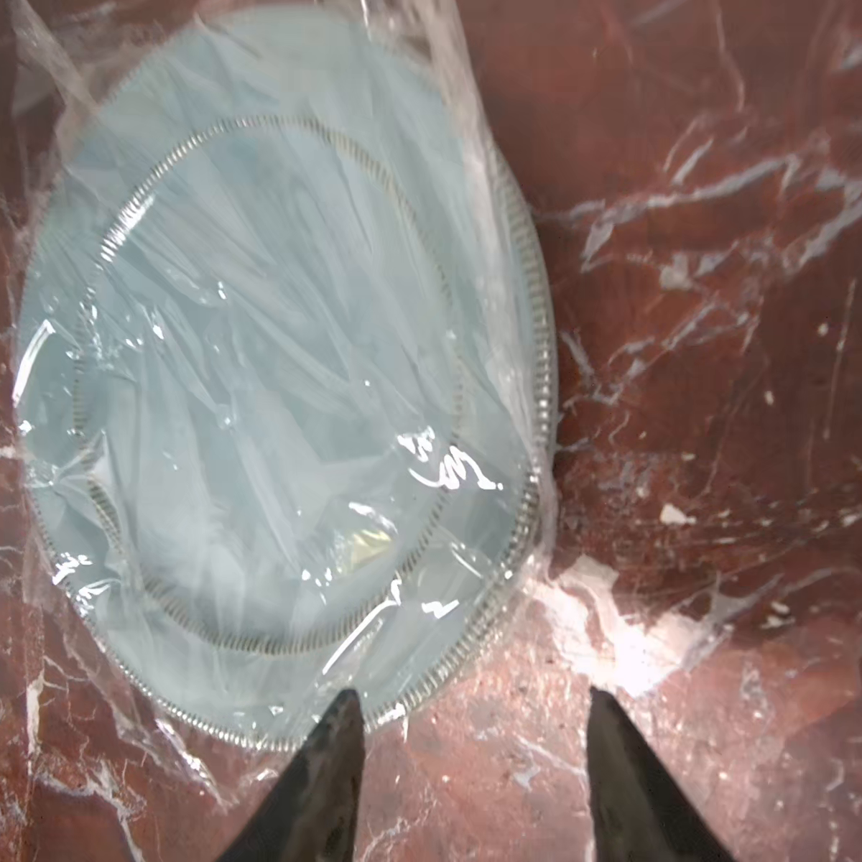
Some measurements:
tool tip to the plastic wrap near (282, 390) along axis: 88 mm.
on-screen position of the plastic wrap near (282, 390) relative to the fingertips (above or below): Above.
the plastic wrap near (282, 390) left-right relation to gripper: Left.
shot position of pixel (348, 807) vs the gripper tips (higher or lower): Lower.
